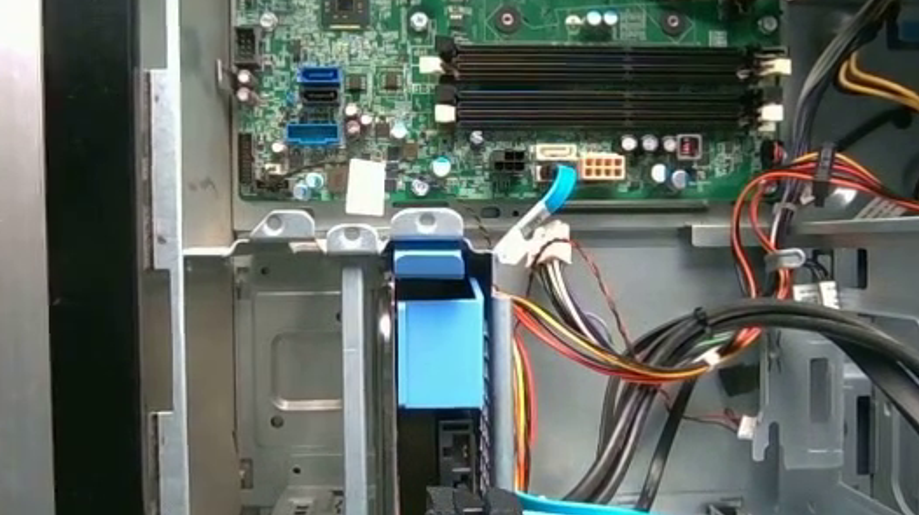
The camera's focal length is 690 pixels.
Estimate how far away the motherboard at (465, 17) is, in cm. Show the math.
True span ≈ 24.5 cm
Edge pixels: (234, 17), (778, 17)
Span in the image = 778 − 234 = 544 px
Distance = focal length × true span ÷ span in the image = 690 × 24.5 ÷ 544 = 31.1 cm
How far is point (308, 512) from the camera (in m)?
0.294
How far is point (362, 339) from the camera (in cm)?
17.0
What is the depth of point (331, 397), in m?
0.323
